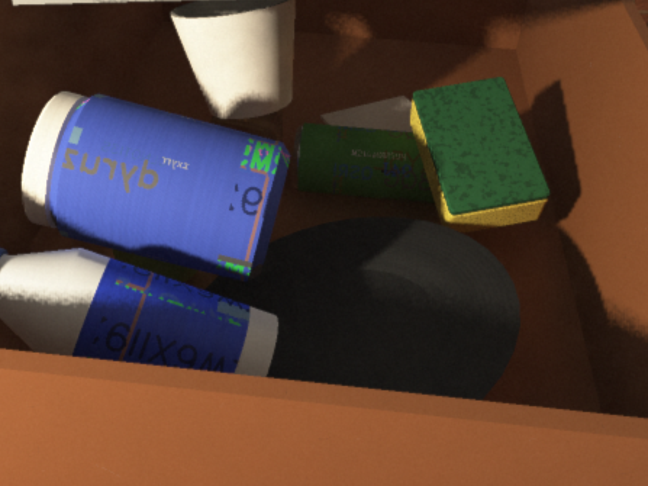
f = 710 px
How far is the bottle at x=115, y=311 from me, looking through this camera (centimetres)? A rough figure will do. 32
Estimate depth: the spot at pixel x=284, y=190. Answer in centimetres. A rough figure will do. 56
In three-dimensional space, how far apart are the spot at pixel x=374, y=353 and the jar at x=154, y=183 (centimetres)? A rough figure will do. 15
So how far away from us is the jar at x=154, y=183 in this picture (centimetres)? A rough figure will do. 36
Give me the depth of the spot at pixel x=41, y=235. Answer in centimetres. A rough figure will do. 51
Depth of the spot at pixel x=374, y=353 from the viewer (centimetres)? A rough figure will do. 39
